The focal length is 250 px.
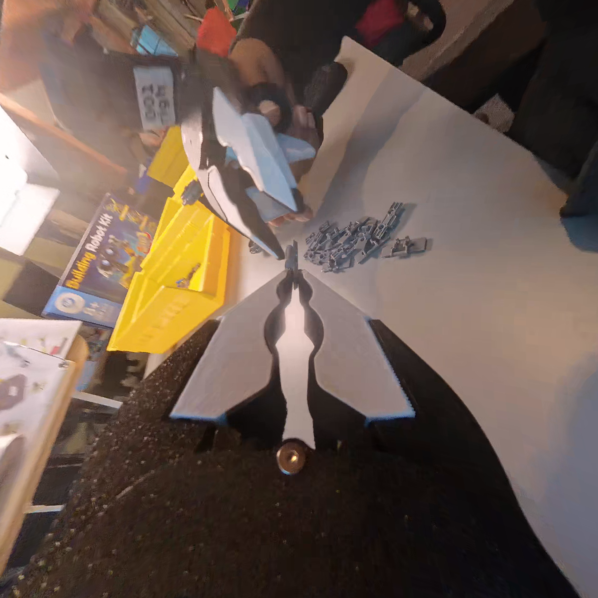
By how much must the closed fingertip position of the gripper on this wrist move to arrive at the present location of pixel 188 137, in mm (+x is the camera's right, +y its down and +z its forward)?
(-93, -122, 60)

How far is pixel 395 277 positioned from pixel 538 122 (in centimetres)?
13.3

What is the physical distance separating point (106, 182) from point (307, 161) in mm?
615

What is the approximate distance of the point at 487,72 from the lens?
29.4 cm

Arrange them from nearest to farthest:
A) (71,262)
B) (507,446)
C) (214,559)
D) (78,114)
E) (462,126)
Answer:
(214,559) < (507,446) < (78,114) < (462,126) < (71,262)

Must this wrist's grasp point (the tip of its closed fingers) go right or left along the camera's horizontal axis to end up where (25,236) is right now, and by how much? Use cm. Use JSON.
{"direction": "left", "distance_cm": 62.1}

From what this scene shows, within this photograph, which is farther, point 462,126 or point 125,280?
point 125,280

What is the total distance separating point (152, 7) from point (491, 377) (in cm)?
642.2

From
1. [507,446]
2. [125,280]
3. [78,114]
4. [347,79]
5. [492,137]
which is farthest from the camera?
[125,280]

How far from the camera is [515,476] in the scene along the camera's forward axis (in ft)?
0.407

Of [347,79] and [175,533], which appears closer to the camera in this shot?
[175,533]

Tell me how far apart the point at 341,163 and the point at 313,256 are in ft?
0.453

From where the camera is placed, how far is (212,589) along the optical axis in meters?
0.037

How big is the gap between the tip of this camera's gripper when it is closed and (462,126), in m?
0.209

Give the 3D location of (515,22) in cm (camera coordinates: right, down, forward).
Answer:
(25.2, -32.2, 29.3)

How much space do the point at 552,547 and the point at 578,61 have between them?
0.237 meters

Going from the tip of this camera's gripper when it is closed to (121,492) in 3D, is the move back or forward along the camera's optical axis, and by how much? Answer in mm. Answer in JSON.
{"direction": "back", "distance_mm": 103}

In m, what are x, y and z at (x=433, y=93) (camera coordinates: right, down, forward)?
(0.139, -0.212, 0.259)

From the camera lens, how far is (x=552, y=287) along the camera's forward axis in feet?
0.457

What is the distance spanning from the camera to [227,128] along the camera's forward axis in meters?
0.161

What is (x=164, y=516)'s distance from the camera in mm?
44

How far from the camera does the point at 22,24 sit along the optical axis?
10.738ft

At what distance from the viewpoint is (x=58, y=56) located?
144mm

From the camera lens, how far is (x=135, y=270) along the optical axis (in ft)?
2.135

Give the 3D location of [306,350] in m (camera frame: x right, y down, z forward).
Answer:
(0.008, 0.053, 0.257)

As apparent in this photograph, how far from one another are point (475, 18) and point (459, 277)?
1.788 m

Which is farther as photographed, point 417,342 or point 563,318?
point 417,342
